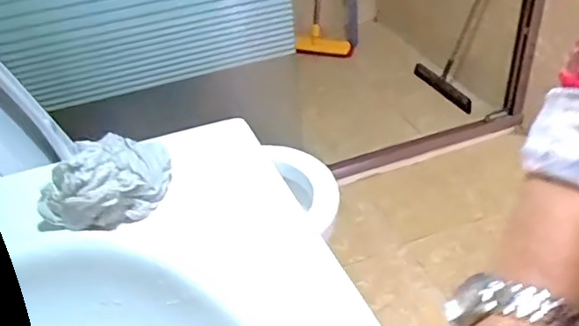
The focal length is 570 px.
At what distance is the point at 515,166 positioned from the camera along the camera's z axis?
1.662m

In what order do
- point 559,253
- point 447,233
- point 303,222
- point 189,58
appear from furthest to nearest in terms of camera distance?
point 447,233 → point 189,58 → point 303,222 → point 559,253

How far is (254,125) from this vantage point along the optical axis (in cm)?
224.8

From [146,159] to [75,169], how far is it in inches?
2.27

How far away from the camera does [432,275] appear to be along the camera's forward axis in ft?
4.626

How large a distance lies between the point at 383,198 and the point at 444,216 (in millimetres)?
171

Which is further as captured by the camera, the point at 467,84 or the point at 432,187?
the point at 467,84

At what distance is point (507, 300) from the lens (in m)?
0.232

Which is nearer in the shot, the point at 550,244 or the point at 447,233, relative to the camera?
the point at 550,244

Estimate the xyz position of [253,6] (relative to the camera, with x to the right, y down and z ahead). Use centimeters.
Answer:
(-8.5, -36.6, 133.2)

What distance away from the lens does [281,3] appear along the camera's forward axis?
4.483ft

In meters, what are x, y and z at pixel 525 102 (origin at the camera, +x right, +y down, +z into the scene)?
(0.749, -0.190, 1.806)

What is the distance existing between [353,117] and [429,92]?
347mm

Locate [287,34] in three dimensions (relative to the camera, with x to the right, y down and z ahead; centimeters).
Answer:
(-0.6, -33.5, 148.3)

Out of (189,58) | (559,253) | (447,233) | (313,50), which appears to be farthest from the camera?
(313,50)

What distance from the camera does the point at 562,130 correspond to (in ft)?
0.863

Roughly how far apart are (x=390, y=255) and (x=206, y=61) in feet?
2.203

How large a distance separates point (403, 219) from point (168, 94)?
3.175 feet

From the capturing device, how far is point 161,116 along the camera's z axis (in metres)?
2.142

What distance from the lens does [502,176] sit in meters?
1.636

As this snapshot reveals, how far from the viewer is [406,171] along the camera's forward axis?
1.721 meters

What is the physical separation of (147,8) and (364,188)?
78.8cm
